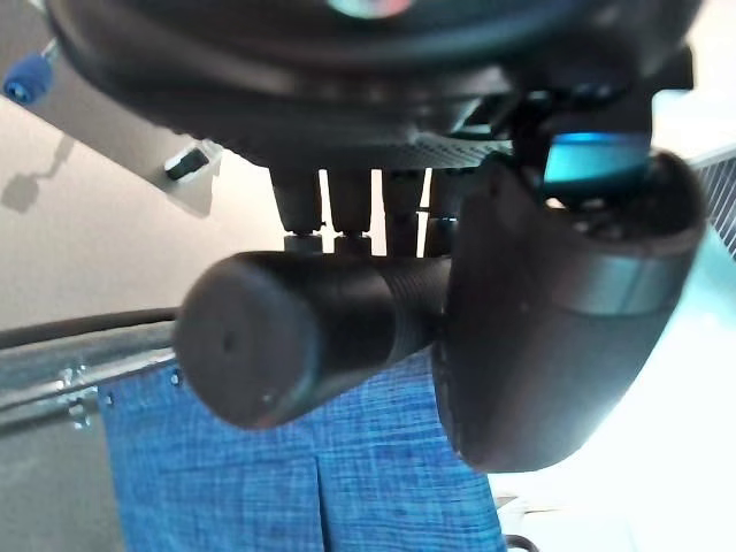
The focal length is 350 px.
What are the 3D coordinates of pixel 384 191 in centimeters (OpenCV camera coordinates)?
(0.0, -3.6, 12.9)

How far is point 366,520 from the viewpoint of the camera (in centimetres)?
18.0

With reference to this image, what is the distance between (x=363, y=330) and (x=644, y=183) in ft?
0.16

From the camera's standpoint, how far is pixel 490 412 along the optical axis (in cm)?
6.0

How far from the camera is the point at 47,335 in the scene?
9.37 inches

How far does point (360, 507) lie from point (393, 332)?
16.0 cm

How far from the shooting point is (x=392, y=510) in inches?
6.71

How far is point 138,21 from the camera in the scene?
0.04m

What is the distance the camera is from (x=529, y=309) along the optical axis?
4.8cm

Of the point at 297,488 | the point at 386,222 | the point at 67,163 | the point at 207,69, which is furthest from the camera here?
the point at 67,163

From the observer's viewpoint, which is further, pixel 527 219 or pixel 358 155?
pixel 358 155

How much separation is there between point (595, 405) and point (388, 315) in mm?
36

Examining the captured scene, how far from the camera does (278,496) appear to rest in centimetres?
22.5

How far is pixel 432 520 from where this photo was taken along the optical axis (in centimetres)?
15.9

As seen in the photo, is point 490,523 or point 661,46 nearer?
point 661,46

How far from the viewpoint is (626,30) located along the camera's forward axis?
0.04m

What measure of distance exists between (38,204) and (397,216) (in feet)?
2.44

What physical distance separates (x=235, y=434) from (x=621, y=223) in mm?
277

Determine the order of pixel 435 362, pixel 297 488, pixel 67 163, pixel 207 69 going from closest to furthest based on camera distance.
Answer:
pixel 207 69
pixel 435 362
pixel 297 488
pixel 67 163

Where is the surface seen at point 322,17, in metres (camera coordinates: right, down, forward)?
(-0.007, -0.030, 0.039)

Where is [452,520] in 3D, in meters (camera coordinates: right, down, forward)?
(0.030, 0.103, 0.153)

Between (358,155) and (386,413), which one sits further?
(386,413)
